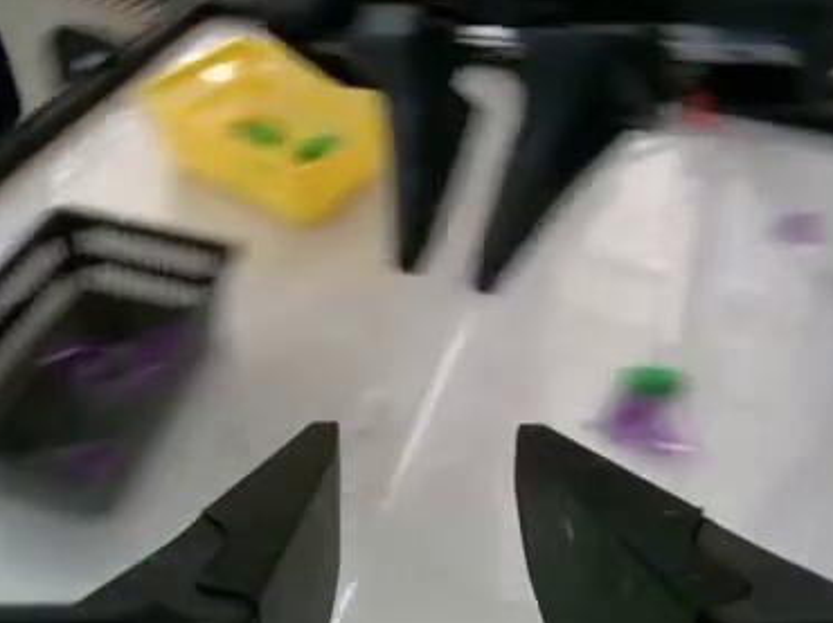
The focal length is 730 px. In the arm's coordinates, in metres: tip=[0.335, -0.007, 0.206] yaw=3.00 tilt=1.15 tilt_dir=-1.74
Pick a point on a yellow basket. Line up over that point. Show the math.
Yellow basket: pixel (296, 167)
Where the gripper would land: below the image
Gap right in the image: about -0.045 m
Gap up in the image: about 0.313 m
Image right, in the arm's axes = (cos(yaw), sin(yaw)) = (cos(3.00), sin(3.00)) = (-0.990, 0.141)
Image up, in the arm's axes = (-sin(yaw), cos(yaw)) = (-0.141, -0.990)
Move = gap right * image right + gap up * image up = -0.045 * (-0.990, 0.141) + 0.313 * (-0.141, -0.990) = (0.000, -0.316) m
Goal = tip + move = (0.335, -0.007) + (0.000, -0.316) = (0.335, -0.323) m
Distance to move = sqrt(0.000^2 + (-0.316)^2) = 0.316 m
Lined up to begin with (within 0.02 m)? 0.316 >= 0.02, so no
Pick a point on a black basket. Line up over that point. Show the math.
Black basket: pixel (39, 385)
Where the gripper would land: below the image
Gap right in the image: about -0.169 m
Gap up in the image: about 0.184 m
Image right, in the arm's axes = (cos(yaw), sin(yaw)) = (cos(3.00), sin(3.00)) = (-0.990, 0.141)
Image up, in the arm's axes = (-sin(yaw), cos(yaw)) = (-0.141, -0.990)
Move = gap right * image right + gap up * image up = -0.169 * (-0.990, 0.141) + 0.184 * (-0.141, -0.990) = (0.141, -0.206) m
Goal = tip + move = (0.335, -0.007) + (0.141, -0.206) = (0.476, -0.213) m
Distance to move = sqrt(0.141^2 + (-0.206)^2) = 0.250 m
Lined up to begin with (within 0.02 m)? 0.250 >= 0.02, so no
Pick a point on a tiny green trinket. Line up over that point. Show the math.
Tiny green trinket: pixel (651, 381)
Where the gripper would land: below the image
Gap right in the image: about 0.153 m
Gap up in the image: about 0.196 m
Image right, in the arm's axes = (cos(yaw), sin(yaw)) = (cos(3.00), sin(3.00)) = (-0.990, 0.141)
Image up, in the arm's axes = (-sin(yaw), cos(yaw)) = (-0.141, -0.990)
Move = gap right * image right + gap up * image up = 0.153 * (-0.990, 0.141) + 0.196 * (-0.141, -0.990) = (-0.179, -0.172) m
Goal = tip + move = (0.335, -0.007) + (-0.179, -0.172) = (0.156, -0.179) m
Distance to move = sqrt((-0.179)^2 + (-0.172)^2) = 0.248 m
Lined up to begin with (within 0.02 m)? 0.248 >= 0.02, so no
